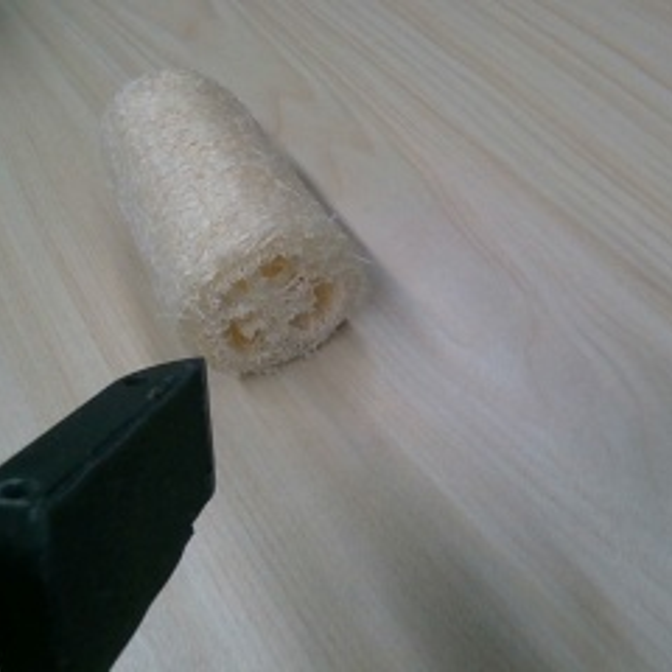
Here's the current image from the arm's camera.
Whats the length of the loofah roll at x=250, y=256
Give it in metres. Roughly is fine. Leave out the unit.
0.09

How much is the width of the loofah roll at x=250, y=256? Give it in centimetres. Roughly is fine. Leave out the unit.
4

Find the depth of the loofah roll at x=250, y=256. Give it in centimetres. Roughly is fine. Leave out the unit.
14

